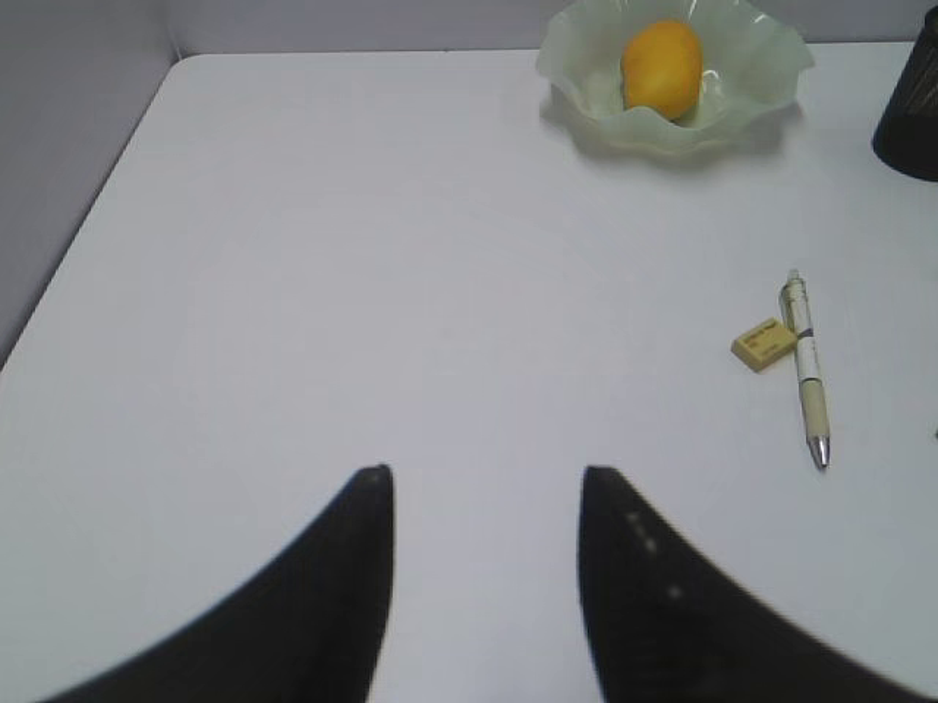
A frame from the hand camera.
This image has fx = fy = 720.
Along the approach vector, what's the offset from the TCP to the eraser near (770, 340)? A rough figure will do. ~30 centimetres.
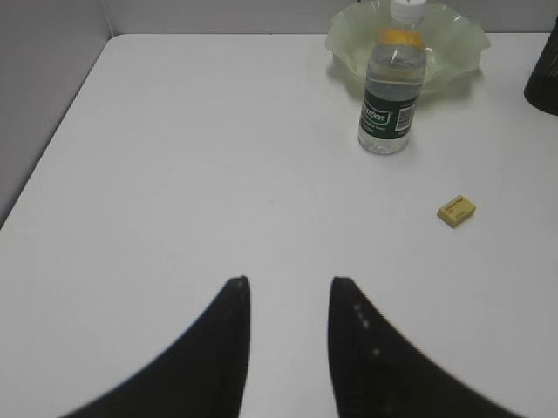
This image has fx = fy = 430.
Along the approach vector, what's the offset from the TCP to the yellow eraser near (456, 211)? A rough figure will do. ~30 centimetres.
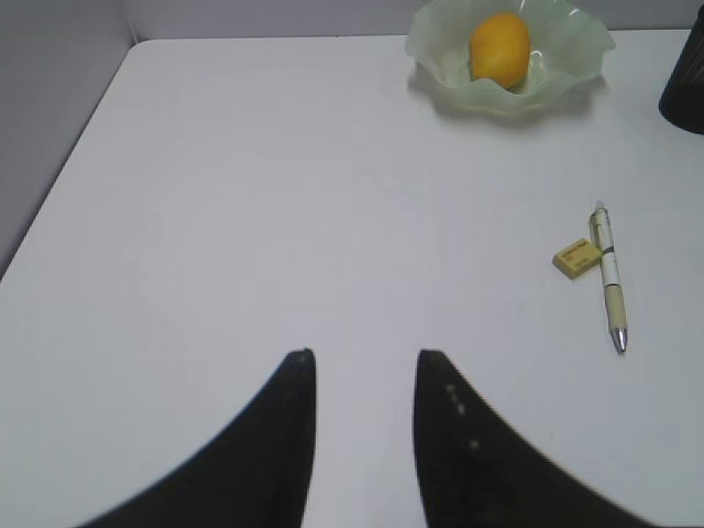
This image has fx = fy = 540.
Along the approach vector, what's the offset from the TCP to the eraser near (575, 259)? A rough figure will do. ~29 centimetres.
